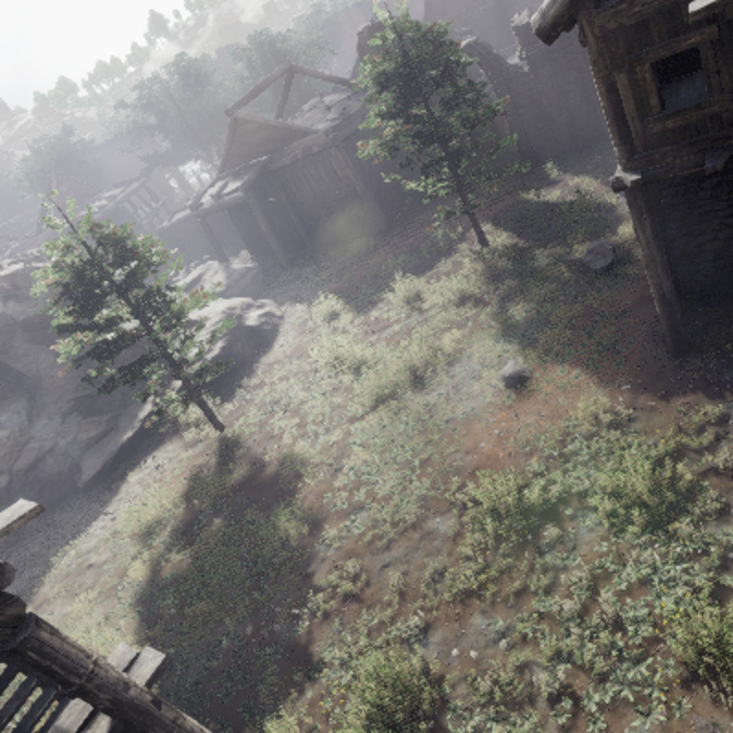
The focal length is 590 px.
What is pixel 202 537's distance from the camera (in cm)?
1505

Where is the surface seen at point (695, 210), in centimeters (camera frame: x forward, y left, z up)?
(1232, -733, 351)

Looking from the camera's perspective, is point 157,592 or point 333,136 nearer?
point 157,592

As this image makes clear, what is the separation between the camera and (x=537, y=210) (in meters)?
21.8

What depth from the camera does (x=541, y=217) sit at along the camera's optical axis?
21.2 meters

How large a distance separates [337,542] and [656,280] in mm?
8516

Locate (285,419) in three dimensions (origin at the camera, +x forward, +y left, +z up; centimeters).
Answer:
(1763, 230, -142)

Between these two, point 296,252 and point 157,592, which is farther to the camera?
point 296,252

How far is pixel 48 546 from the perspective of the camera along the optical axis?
60.2ft

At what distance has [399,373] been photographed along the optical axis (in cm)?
1681

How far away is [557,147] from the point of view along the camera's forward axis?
25.5 metres

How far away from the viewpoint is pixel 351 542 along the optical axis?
1278cm

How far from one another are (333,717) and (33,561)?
11.9 meters

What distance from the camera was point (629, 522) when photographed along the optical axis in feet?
32.9

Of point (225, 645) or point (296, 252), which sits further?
point (296, 252)

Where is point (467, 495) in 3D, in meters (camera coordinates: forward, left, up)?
(12.29, -2.10, -2.53)

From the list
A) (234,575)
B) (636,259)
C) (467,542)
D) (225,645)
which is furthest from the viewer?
(636,259)

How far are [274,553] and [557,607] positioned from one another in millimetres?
6493

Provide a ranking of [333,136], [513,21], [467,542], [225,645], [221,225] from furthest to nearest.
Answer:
[221,225]
[333,136]
[513,21]
[225,645]
[467,542]

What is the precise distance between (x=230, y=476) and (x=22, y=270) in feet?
42.8

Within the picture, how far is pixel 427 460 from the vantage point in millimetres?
13699

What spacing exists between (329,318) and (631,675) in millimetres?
16019

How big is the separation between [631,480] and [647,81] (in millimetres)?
6813
